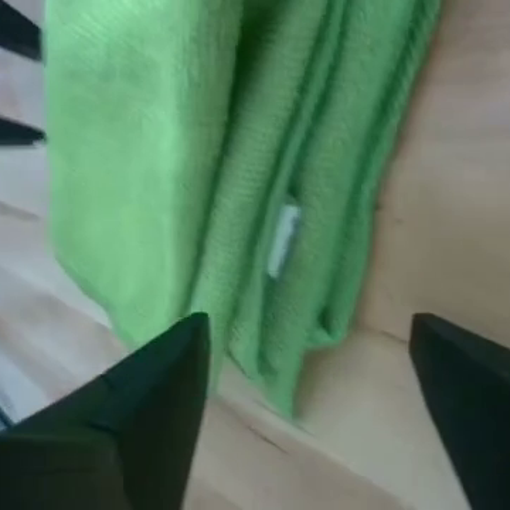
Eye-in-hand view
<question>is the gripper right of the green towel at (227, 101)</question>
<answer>Yes</answer>
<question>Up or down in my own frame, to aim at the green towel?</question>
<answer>Up</answer>
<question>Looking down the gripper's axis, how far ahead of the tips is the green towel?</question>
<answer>30 mm</answer>
